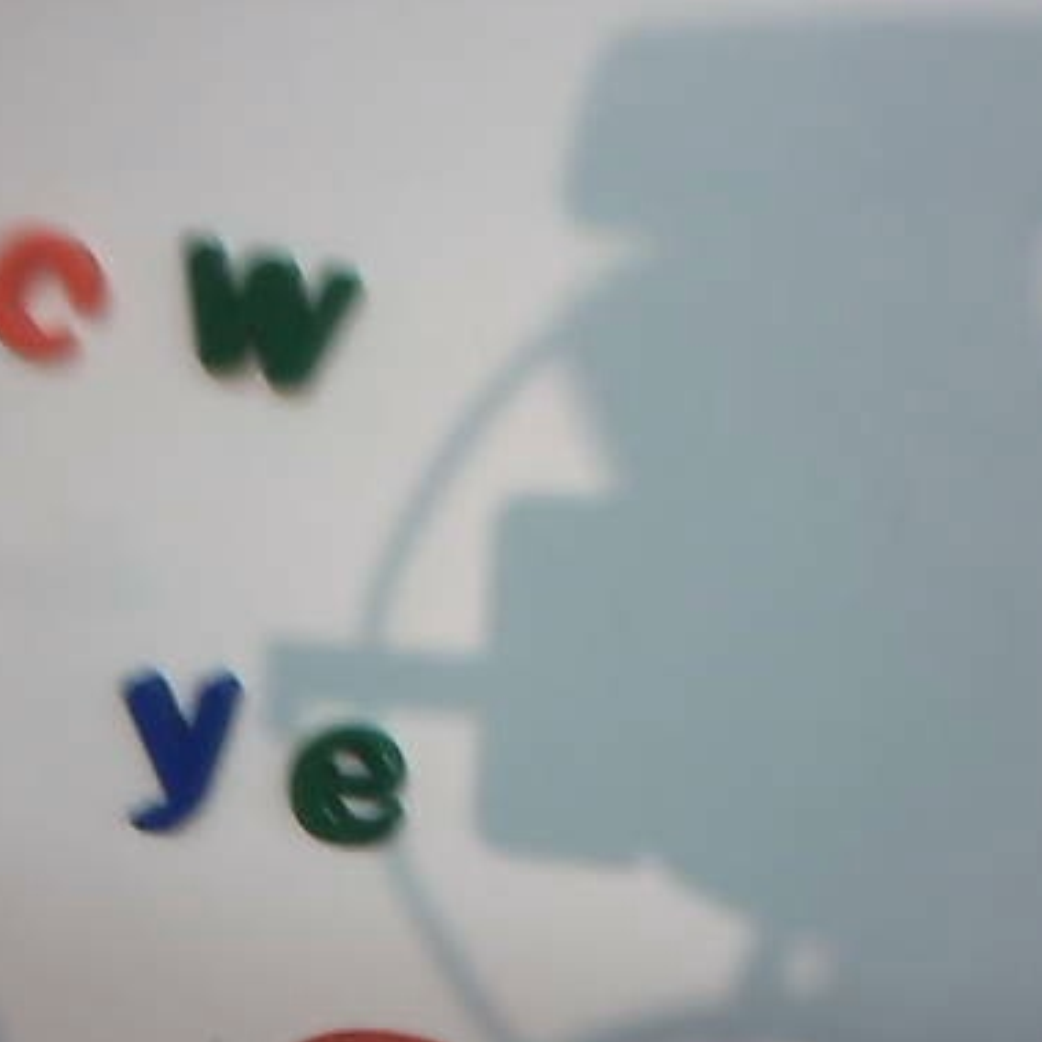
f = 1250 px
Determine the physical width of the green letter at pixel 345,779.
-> 2.2 cm
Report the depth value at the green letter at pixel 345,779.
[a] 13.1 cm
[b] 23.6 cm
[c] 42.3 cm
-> b
